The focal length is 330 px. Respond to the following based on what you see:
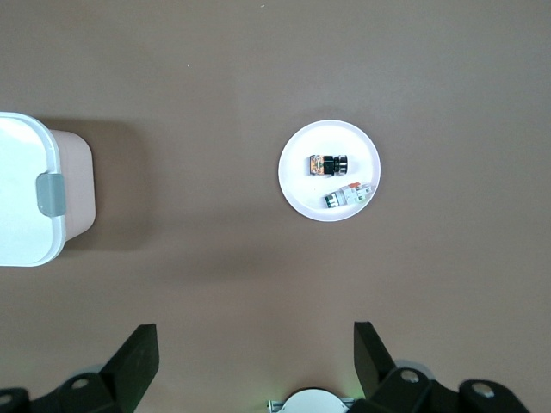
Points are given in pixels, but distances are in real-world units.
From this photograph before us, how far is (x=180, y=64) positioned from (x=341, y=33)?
29.4cm

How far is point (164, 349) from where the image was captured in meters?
0.70

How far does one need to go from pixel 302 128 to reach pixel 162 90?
269 millimetres

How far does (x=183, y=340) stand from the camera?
69.8 cm

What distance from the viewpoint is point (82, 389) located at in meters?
0.10

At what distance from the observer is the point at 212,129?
0.62 metres

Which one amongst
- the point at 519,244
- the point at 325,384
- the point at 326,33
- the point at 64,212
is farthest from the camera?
the point at 325,384

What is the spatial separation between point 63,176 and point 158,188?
169mm

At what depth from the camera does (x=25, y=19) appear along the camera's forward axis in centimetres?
60.5

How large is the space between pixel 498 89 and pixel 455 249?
29.9 centimetres

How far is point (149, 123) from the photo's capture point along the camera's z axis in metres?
0.62

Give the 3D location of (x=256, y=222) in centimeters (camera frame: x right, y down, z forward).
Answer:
(-3.9, 2.8, 64.7)

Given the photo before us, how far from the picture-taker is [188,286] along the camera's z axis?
677 millimetres

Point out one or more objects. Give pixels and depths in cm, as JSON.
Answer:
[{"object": "switch", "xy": [326, 163], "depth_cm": 59.7}]

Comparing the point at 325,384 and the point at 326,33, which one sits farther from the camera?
the point at 325,384

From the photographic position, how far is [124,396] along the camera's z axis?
0.12 metres

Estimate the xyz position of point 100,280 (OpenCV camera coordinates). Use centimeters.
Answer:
(-36.6, 15.1, 68.4)

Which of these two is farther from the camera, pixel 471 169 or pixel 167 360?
pixel 167 360
